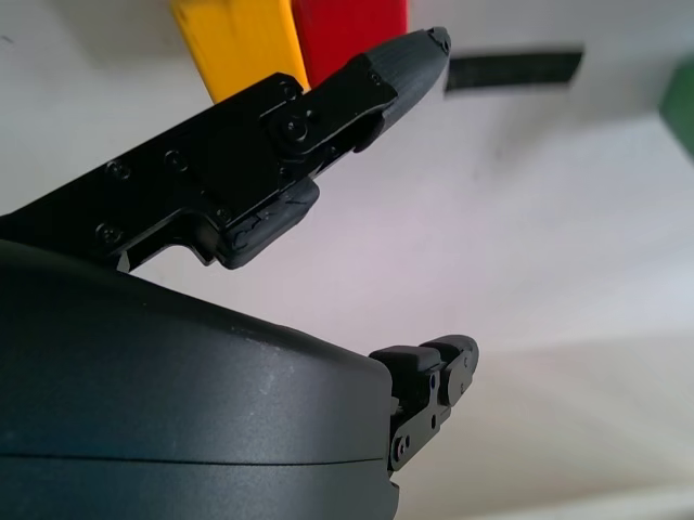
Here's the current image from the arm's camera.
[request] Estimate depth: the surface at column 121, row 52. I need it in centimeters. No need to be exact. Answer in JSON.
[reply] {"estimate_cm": 22}
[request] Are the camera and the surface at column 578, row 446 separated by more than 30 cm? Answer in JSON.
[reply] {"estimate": true}
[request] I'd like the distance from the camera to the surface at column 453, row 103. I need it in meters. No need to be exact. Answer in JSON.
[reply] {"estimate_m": 0.28}
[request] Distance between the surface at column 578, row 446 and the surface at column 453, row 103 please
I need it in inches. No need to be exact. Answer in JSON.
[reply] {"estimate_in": 25}
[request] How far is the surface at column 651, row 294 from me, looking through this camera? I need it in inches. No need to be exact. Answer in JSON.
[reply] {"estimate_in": 21}
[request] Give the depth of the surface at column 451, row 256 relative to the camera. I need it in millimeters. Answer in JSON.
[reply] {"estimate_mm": 432}
